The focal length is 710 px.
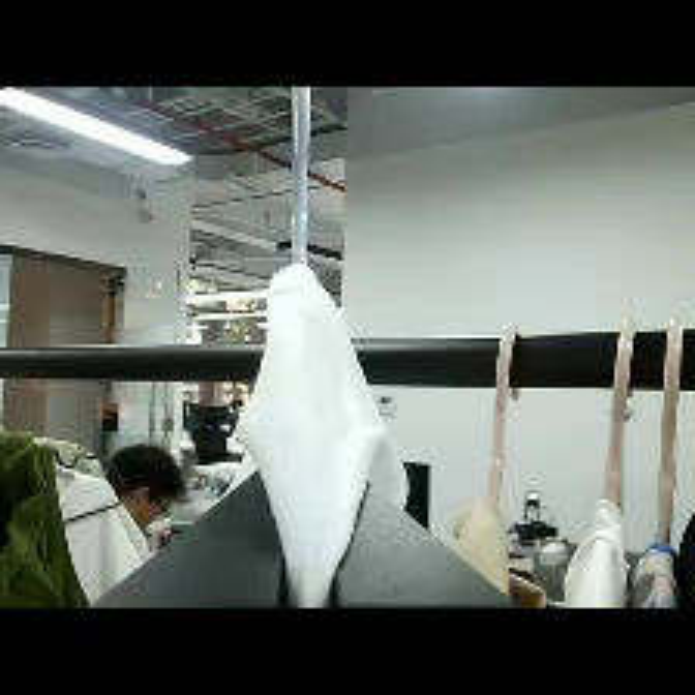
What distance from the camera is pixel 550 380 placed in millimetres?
387
